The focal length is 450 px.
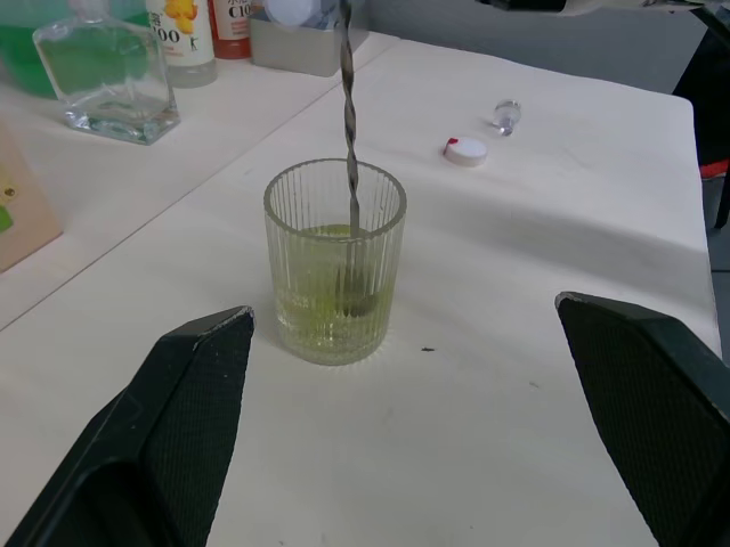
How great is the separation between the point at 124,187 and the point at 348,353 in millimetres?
247

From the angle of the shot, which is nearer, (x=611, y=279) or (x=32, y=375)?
(x=32, y=375)

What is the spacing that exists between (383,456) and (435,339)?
0.080 m

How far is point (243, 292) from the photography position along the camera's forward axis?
291mm

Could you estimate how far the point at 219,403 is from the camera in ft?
0.259

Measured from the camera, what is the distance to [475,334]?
27.6 cm

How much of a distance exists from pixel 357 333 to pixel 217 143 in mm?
271

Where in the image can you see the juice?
[339, 299]

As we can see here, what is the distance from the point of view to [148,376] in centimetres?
6.7

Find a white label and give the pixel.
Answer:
(192, 38)

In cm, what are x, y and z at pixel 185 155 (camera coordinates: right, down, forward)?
(-16.0, -10.8, 40.6)

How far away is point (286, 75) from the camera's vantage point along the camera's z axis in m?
0.538

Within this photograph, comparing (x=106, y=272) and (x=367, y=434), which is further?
(x=106, y=272)

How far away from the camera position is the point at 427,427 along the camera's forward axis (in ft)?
0.754

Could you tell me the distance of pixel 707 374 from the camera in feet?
0.205

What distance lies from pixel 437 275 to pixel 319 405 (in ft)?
0.406

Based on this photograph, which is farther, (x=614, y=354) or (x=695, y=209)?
(x=695, y=209)

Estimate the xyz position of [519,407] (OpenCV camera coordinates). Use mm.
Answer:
(83, 71, 240)

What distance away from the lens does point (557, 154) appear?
441 mm
